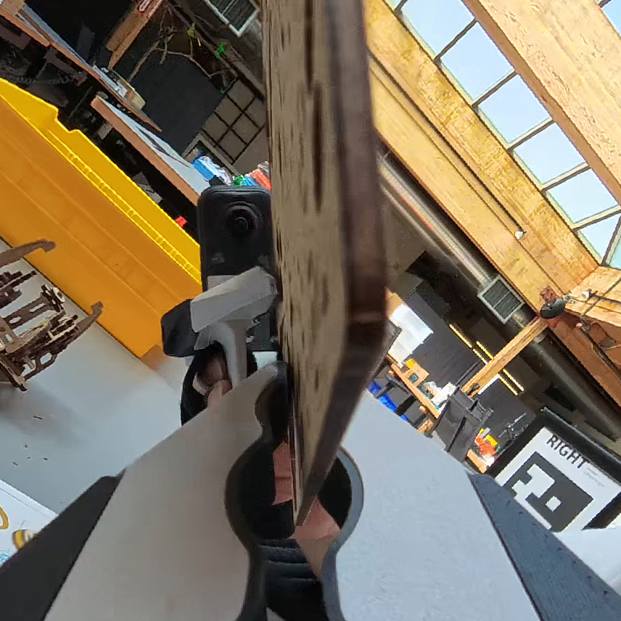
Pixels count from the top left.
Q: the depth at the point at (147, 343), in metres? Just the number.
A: 0.587
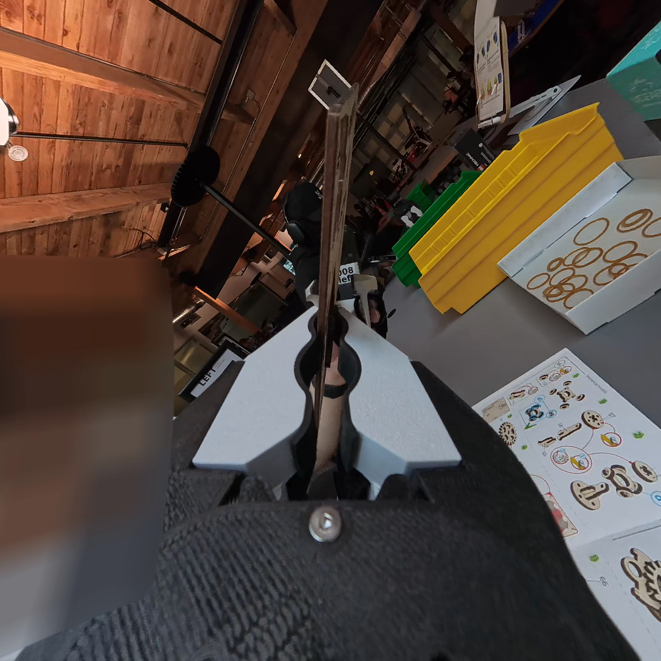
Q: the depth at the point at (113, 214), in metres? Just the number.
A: 3.553
